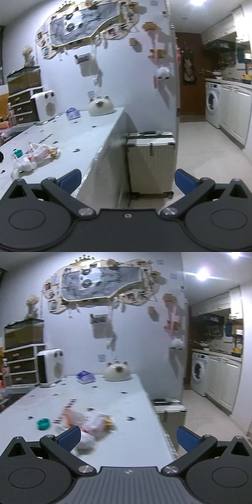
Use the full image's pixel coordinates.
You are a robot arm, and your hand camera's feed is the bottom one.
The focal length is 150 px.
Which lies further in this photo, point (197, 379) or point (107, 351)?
point (197, 379)

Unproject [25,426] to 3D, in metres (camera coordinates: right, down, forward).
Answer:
(-0.358, 0.159, 0.401)

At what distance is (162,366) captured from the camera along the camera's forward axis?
1116 mm

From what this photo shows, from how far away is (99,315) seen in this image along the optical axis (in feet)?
3.150

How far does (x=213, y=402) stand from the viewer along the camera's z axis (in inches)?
87.96

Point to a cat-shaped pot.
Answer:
[117,373]

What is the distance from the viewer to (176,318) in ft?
3.357

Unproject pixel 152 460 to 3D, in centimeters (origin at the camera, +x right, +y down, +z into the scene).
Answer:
(5.9, 18.3, 28.2)

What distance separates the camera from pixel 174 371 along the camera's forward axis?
3.703ft

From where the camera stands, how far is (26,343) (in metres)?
0.839

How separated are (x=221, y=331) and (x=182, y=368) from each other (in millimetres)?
2158

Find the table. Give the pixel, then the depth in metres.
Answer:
[125, 399], 0.637 metres

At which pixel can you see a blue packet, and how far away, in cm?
[85, 377], 87.5 cm

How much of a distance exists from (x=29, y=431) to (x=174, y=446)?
1.058m

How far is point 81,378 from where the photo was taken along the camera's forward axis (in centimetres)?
88.1

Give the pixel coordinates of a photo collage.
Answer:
[99, 285]

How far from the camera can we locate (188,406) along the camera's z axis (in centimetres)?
217.9

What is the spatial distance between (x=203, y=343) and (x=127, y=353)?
2375 millimetres

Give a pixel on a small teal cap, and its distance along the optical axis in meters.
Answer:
(43, 423), 0.403 meters

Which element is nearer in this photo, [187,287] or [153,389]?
[153,389]

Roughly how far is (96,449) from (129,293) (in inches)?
41.38

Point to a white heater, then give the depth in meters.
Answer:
[51, 366], 0.824 meters

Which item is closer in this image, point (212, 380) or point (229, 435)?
point (229, 435)
